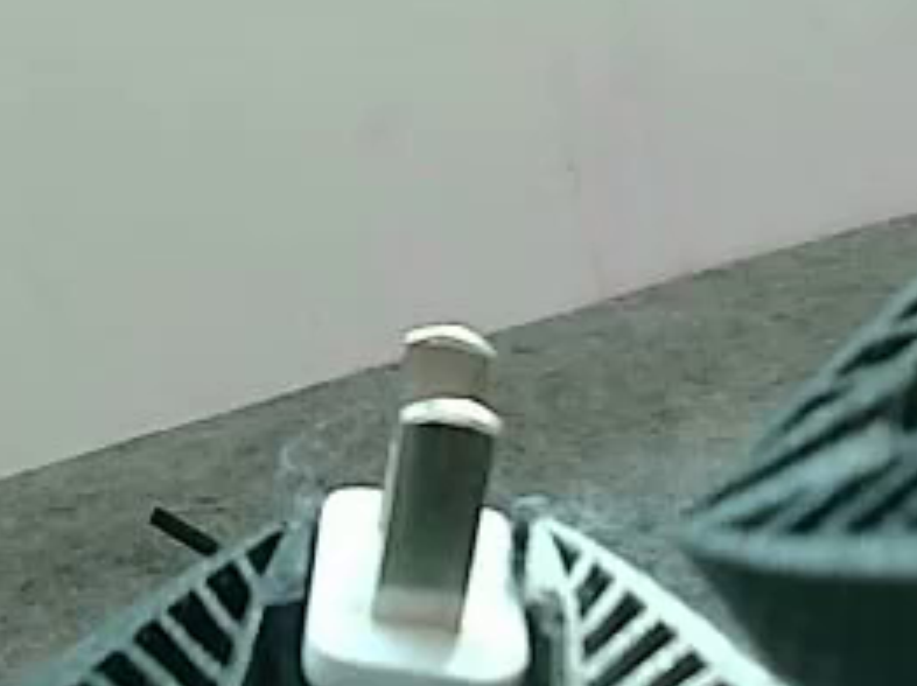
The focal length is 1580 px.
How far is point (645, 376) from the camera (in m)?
0.568
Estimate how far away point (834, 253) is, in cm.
68.8
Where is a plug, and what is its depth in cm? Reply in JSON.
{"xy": [418, 631], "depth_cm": 12.2}
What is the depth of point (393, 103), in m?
0.537
